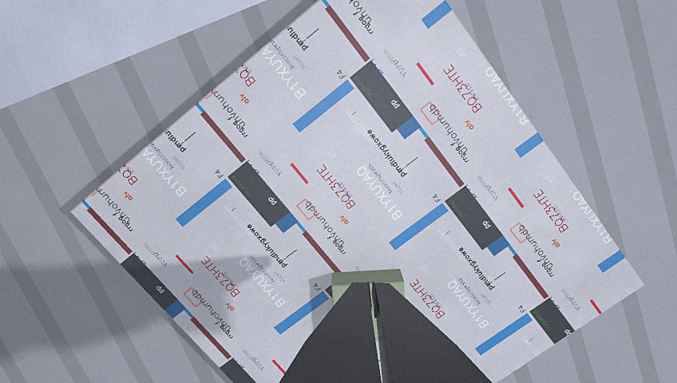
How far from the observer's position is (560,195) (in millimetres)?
234

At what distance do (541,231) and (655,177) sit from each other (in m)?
0.078

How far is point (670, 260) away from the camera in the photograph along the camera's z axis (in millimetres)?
270

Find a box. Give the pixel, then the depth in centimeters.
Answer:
(359, 189), 23.3 centimeters

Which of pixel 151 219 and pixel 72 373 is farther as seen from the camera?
pixel 72 373

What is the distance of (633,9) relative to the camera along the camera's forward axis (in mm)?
240

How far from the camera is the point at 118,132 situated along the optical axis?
0.833ft

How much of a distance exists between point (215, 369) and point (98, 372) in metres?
0.069

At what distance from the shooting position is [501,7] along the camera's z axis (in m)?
0.240

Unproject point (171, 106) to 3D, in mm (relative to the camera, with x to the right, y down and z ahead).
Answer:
(-87, -44, 251)

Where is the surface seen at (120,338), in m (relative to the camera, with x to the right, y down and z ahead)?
(-0.127, 0.086, 0.281)

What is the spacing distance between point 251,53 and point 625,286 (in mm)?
223

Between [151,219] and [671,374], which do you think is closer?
[151,219]

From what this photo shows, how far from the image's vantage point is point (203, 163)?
0.755ft

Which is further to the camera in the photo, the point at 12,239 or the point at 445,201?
the point at 12,239

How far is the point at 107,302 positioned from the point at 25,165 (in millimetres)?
87

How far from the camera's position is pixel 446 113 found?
225mm

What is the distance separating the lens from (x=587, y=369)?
0.937 ft
